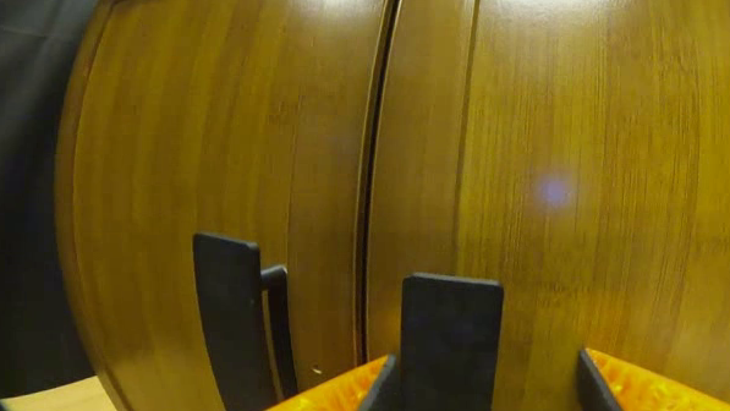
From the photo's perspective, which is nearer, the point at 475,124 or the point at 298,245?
the point at 475,124

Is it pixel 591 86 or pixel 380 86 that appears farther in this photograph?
pixel 380 86

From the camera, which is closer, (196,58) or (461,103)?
(461,103)

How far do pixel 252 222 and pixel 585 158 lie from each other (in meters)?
0.15

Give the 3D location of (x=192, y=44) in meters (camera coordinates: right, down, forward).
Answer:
(-0.108, -0.099, 0.195)

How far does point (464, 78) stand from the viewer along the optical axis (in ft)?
0.45

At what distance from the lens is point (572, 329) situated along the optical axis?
0.13 metres

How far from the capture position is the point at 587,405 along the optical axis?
0.11m

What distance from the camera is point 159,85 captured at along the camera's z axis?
207mm

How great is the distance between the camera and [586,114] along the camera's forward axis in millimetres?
121

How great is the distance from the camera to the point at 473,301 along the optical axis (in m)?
0.11

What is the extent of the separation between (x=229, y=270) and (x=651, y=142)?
168mm

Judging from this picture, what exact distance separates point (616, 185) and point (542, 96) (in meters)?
0.05

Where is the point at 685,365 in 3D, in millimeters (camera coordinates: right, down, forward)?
(124, 82, 108)

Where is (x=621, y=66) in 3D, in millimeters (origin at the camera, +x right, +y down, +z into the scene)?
(93, -59, 114)

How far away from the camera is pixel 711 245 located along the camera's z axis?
104 mm

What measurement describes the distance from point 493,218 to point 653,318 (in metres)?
0.08

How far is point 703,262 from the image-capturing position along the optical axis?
105 mm

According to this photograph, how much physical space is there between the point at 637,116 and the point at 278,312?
18.0cm

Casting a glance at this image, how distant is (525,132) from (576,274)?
0.210 feet

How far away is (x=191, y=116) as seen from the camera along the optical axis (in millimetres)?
197
